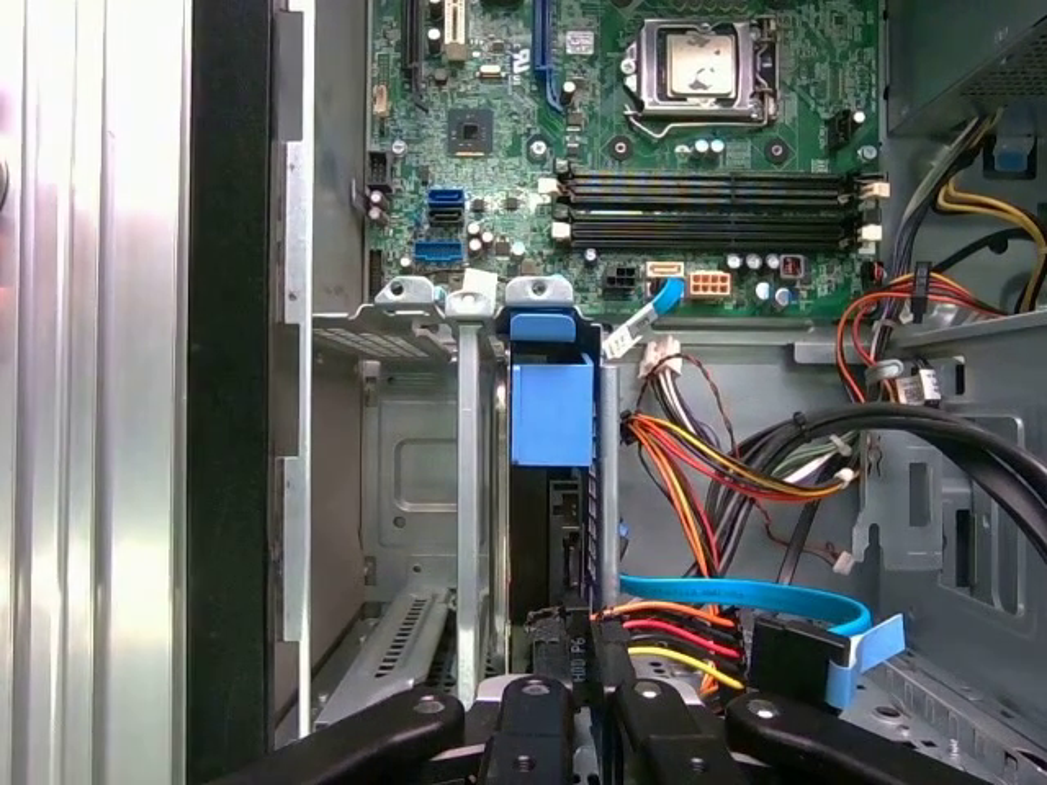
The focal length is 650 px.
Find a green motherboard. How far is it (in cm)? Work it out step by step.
Pixel: (612, 146)
Edges: (368, 159), (876, 159)
Size in the image = 876 - 368 = 508 px
True size ≈ 24.0 cm
Depth = focal length · true size / size in the image = 650 · 24.0 / 508 = 30.7 cm
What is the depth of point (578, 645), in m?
0.155
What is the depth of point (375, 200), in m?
0.295
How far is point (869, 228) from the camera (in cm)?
28.6
